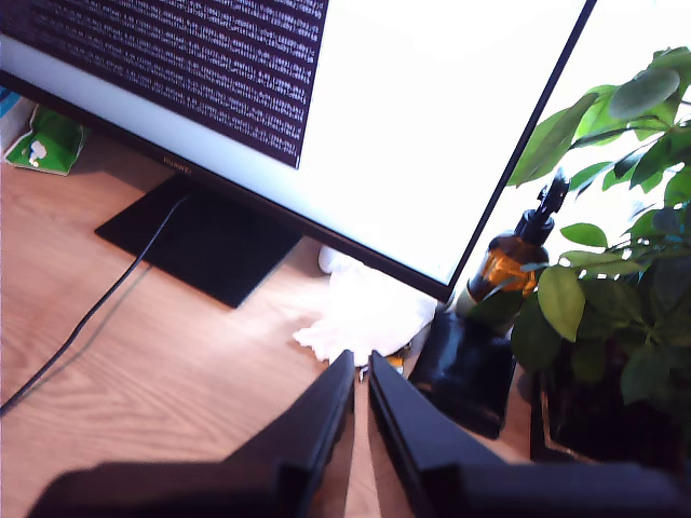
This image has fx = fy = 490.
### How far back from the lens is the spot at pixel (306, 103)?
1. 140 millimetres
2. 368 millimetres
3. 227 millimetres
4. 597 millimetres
2

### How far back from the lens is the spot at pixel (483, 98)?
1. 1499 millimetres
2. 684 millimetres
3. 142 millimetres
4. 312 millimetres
4

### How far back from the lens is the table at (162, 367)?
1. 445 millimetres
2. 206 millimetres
1

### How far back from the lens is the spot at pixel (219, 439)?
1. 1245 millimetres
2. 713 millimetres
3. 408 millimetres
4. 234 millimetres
3

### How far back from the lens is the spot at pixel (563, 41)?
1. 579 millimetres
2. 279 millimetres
2

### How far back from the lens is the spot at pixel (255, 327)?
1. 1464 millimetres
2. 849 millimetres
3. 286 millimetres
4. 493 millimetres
4

